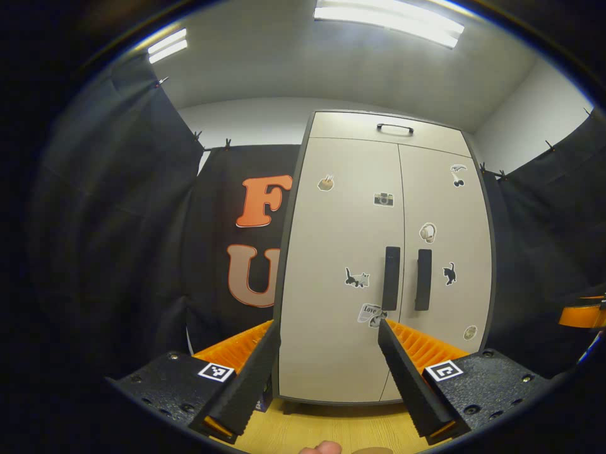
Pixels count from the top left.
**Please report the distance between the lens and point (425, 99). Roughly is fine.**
55 in

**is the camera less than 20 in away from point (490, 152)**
No

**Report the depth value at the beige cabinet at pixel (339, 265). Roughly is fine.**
16 in

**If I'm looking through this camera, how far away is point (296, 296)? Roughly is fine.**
15 in

